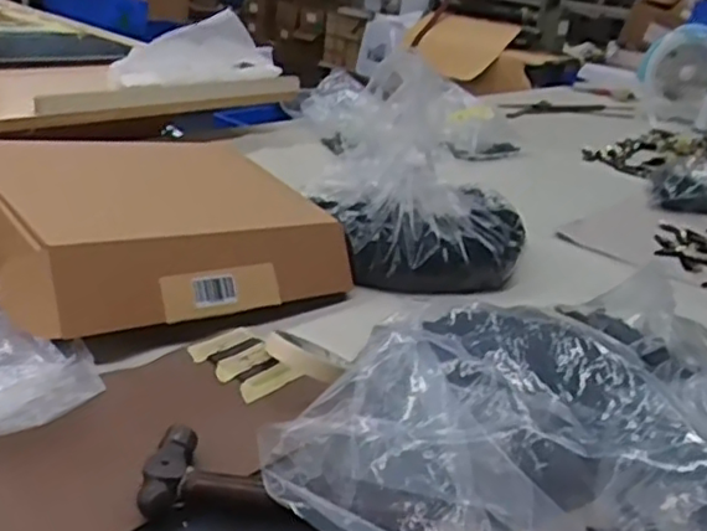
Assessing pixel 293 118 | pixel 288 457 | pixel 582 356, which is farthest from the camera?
pixel 293 118

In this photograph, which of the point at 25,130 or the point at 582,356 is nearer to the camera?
the point at 582,356

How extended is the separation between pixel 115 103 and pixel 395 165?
0.516 m

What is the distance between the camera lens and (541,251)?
119.3 centimetres

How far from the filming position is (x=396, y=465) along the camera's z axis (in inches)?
20.36

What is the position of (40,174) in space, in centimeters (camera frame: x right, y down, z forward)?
(-36.3, -10.6, 86.3)

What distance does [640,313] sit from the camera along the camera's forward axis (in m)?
0.861

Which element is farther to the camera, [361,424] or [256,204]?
[256,204]

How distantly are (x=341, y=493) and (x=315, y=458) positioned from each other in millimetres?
30

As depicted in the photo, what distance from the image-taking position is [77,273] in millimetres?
672

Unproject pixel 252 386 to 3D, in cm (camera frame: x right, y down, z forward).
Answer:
(-8.9, 10.6, 65.5)

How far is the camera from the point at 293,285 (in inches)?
33.62

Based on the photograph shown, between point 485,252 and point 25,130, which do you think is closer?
point 485,252

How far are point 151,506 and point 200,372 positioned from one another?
0.204m

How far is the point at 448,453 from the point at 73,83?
1183 mm

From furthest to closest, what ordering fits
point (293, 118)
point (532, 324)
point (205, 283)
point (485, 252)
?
point (293, 118)
point (485, 252)
point (205, 283)
point (532, 324)

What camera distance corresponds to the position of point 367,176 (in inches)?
39.99

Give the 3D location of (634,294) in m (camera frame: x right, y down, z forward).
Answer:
(0.323, 0.034, 0.857)

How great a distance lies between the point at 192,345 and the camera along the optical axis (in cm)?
70.2

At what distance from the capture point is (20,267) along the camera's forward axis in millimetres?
662

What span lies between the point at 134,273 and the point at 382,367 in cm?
26.2

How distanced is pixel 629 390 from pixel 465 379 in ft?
0.407

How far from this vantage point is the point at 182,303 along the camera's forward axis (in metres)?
0.734
